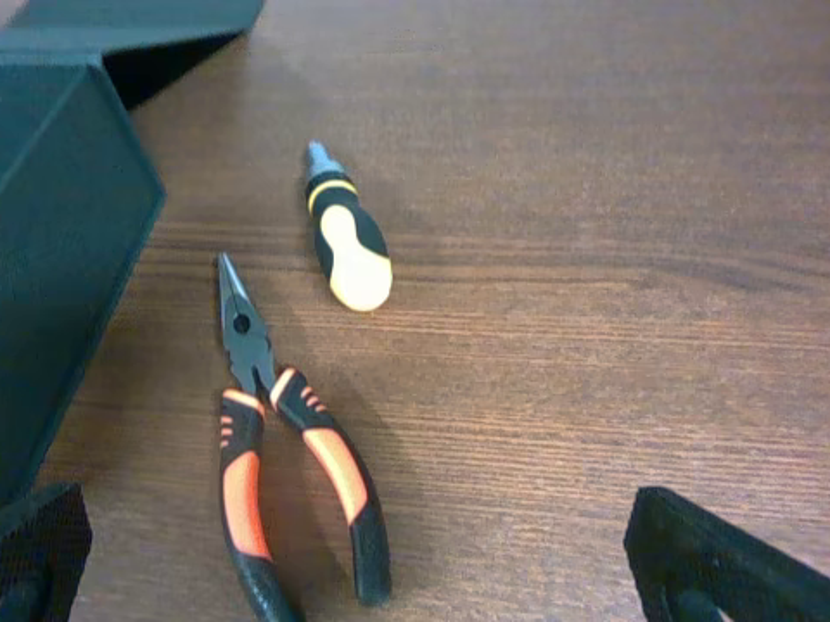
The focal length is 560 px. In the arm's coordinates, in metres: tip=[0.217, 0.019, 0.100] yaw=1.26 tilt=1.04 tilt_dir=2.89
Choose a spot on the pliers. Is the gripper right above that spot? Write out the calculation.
Pliers: pixel (294, 399)
Where the gripper would land: (386, 599)
Gap right in the image ≈ -0.033 m
Gap up in the image ≈ 0.067 m
Image right, in the arm's axes = (cos(yaw), sin(yaw)) = (cos(1.26), sin(1.26)) = (0.306, 0.952)
Image up, in the arm's axes = (-sin(yaw), cos(yaw)) = (-0.952, 0.306)
Move = gap right * image right + gap up * image up = -0.033 * (0.306, 0.952) + 0.067 * (-0.952, 0.306) = (-0.074, -0.011) m
Goal = tip + move = (0.217, 0.019) + (-0.074, -0.011) = (0.143, 0.008) m
Length of the move = sqrt((-0.074)^2 + (-0.011)^2) = 0.075 m
Lined up (within 0.02 m)? 0.075 >= 0.02, so no
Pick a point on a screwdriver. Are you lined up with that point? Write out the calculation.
Screwdriver: pixel (351, 251)
Where the gripper would land: (386, 599)
Gap right in the image ≈ -0.010 m
Gap up in the image ≈ 0.127 m
Image right, in the arm's axes = (cos(yaw), sin(yaw)) = (cos(1.26), sin(1.26)) = (0.306, 0.952)
Image up, in the arm's axes = (-sin(yaw), cos(yaw)) = (-0.952, 0.306)
Move = gap right * image right + gap up * image up = -0.010 * (0.306, 0.952) + 0.127 * (-0.952, 0.306) = (-0.124, 0.029) m
Goal = tip + move = (0.217, 0.019) + (-0.124, 0.029) = (0.093, 0.048) m
Length of the move = sqrt((-0.124)^2 + 0.029^2) = 0.127 m
Lined up (within 0.02 m)? 0.127 >= 0.02, so no
